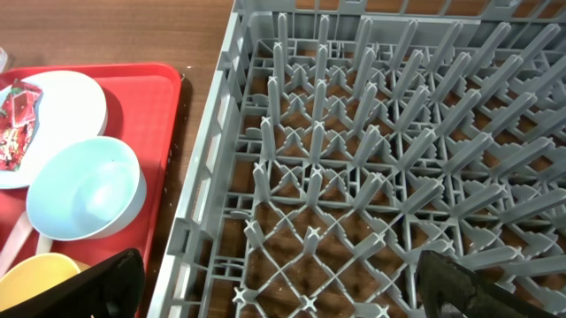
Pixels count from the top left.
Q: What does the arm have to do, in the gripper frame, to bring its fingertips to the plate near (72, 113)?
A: 11.8in to the left, 1.5in down and 12.6in forward
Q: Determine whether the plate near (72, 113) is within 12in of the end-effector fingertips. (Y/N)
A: N
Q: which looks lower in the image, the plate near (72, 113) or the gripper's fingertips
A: the gripper's fingertips
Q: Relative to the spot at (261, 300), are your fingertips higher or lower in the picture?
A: higher
